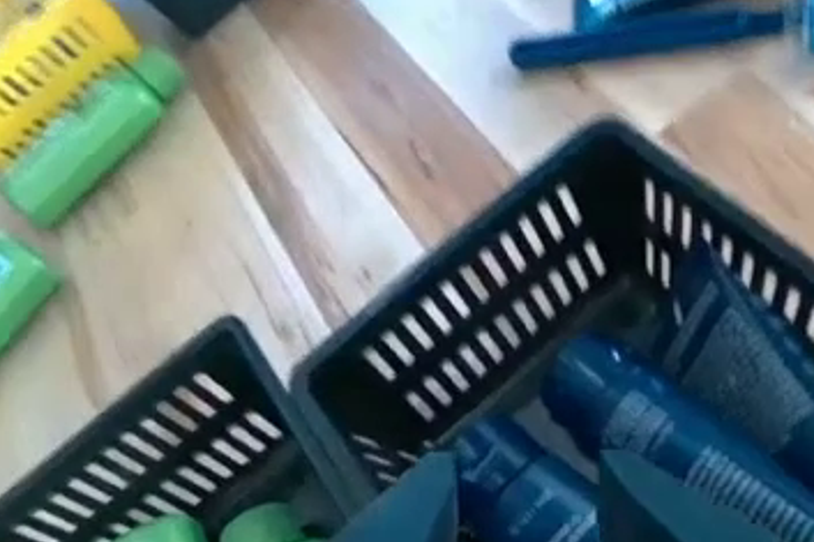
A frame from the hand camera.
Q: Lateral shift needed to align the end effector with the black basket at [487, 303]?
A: 0.005 m left.
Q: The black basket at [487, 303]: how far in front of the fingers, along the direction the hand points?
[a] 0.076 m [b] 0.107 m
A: [b]
